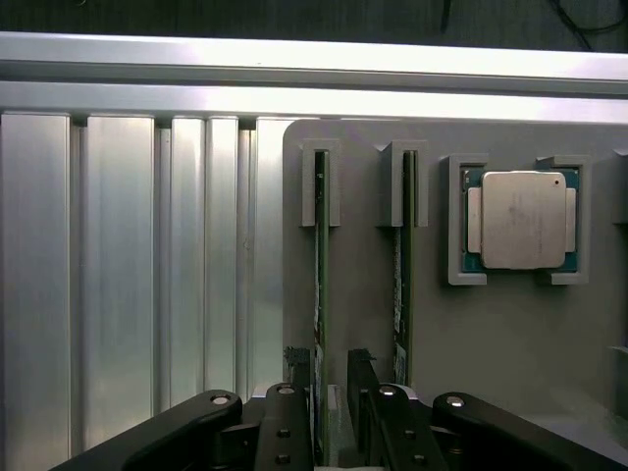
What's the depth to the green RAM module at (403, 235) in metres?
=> About 0.163 m.
